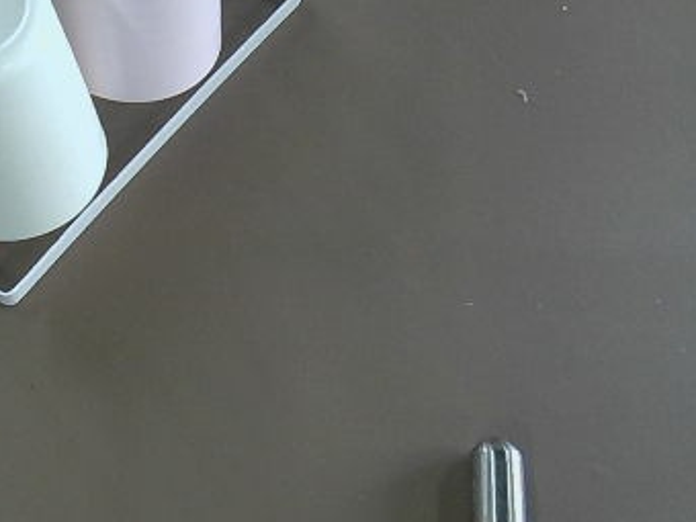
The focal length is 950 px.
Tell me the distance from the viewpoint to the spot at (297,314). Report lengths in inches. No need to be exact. 18
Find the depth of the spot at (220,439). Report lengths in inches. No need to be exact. 17
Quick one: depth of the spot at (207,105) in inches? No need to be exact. 19
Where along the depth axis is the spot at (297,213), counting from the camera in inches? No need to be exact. 19
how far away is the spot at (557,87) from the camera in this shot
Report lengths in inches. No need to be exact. 21
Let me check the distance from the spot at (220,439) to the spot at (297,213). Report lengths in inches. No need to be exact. 5
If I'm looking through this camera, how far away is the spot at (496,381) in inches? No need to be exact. 18
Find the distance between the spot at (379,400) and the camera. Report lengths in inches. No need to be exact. 18
